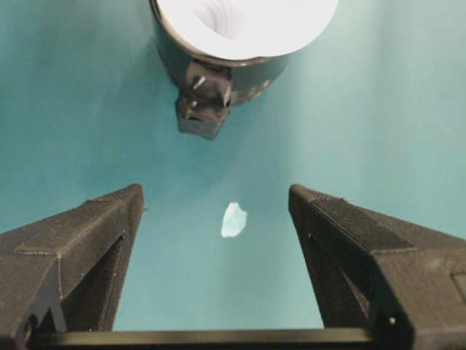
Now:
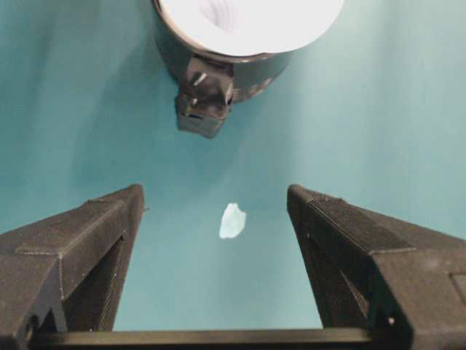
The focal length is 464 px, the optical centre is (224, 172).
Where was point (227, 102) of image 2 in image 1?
[226, 104]
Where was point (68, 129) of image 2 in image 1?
[71, 132]
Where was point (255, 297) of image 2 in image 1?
[257, 295]
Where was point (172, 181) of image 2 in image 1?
[174, 182]
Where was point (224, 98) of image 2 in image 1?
[223, 100]
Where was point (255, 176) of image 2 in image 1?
[255, 177]
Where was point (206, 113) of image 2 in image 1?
[205, 115]
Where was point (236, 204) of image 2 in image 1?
[237, 204]
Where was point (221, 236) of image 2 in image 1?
[223, 235]
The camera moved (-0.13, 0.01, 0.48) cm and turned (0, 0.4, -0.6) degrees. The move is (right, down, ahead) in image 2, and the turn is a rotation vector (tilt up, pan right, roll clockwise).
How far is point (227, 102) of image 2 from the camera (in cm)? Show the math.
Same point in image 1: (226, 104)
Lens distortion: small
Corrected for the turn = (226, 104) rotated by (0, -0.4, 0.6) degrees = (223, 104)
Parallax in x = 223 - 227 = -4 px, too small to triangulate
Depth ≈ 16.8 cm
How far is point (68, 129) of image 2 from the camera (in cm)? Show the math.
Same point in image 1: (71, 132)
Lens distortion: small
Corrected for the turn = (71, 132) rotated by (0, -0.4, 0.6) degrees = (68, 130)
Parallax in y = 130 - 129 = 1 px, too small to triangulate
Depth ≈ 23.4 cm
